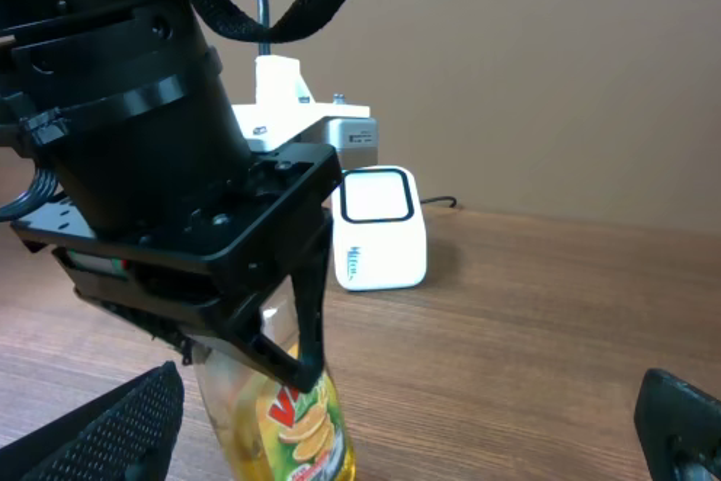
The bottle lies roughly 0.14 m from the fingertips.
